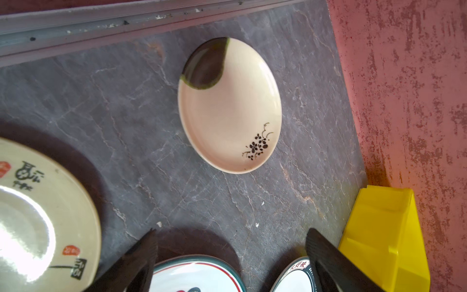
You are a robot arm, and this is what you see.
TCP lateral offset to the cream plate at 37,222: 138 mm to the left.
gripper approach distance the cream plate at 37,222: 18 mm.
